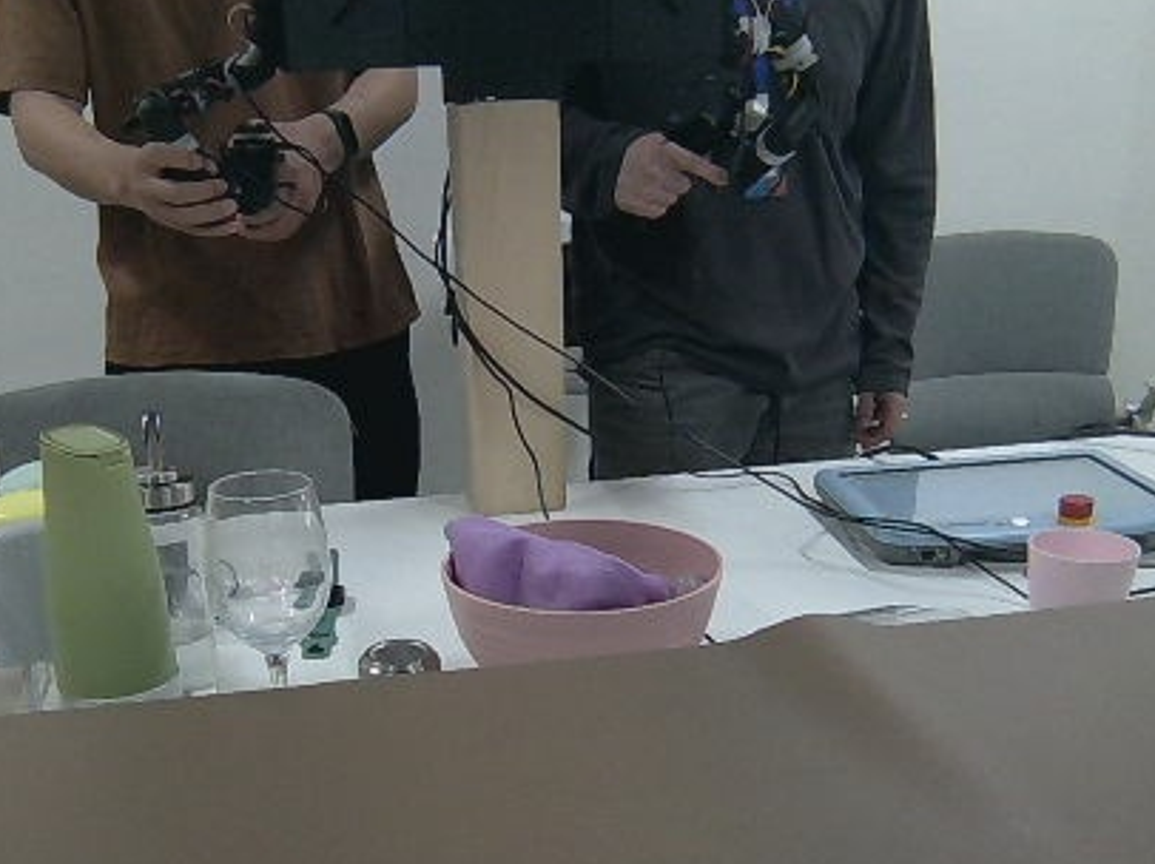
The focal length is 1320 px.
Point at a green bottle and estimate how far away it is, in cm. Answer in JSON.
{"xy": [106, 601], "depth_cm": 74.5}
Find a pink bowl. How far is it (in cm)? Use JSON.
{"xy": [504, 632], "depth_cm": 85.1}
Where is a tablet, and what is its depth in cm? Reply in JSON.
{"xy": [980, 504], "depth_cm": 122.4}
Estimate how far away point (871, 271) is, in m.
1.753
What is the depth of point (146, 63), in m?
1.547
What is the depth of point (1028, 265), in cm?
231.2
